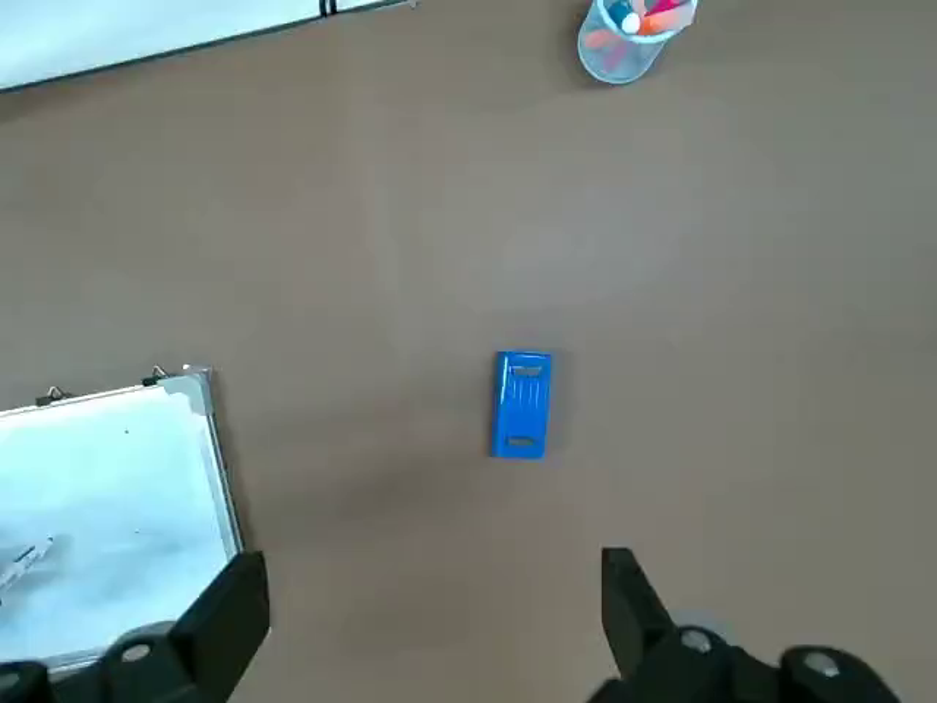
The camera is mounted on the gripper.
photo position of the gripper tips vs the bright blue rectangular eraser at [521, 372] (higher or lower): lower
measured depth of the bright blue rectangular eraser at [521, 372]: 22 inches
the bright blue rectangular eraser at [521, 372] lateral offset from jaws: 2 inches right
